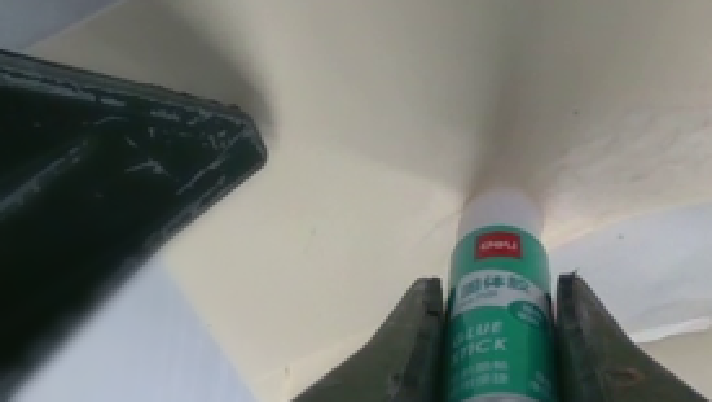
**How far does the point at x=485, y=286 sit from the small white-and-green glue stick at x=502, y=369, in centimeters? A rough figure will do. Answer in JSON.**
{"answer_cm": 2}

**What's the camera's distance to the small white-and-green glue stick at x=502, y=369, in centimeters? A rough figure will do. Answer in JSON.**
{"answer_cm": 12}

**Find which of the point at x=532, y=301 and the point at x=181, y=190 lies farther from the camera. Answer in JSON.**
{"answer": "point at x=181, y=190"}

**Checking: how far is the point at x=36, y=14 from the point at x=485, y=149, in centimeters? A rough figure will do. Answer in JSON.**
{"answer_cm": 10}

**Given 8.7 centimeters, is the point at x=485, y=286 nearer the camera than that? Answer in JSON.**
{"answer": false}

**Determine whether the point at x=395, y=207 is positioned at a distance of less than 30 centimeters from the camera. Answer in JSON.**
{"answer": true}

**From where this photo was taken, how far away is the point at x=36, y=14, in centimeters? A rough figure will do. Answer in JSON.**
{"answer_cm": 18}

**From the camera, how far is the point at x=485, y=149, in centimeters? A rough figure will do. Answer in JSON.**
{"answer_cm": 17}

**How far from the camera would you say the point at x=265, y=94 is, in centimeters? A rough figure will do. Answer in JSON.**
{"answer_cm": 18}

